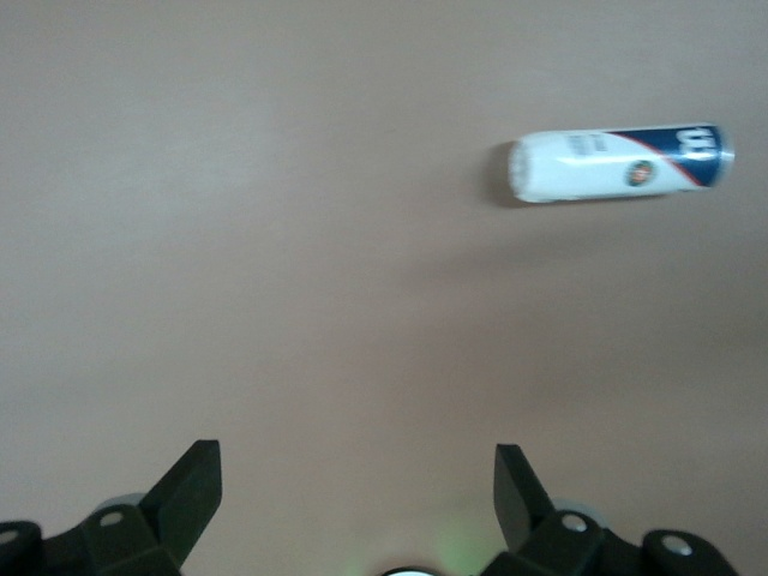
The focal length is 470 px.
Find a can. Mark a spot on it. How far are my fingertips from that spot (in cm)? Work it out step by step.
Where the fingertips would meet: at (358, 469), depth ≈ 16.4 cm
Can: at (618, 163), depth ≈ 47.7 cm
Forward = object depth − fingertip depth = 47.7 − 16.4 = 31.3 cm
Right of the fingertips ≈ 24.9 cm
Down from the fingertips ≈ -19.6 cm
Straight-line distance = √(forward² + right² + down²) = √(31.3² + 24.9² + (-19.6)²) = 44.5 cm
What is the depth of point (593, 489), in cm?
67.3
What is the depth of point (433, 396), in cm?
61.6
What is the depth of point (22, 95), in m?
0.491
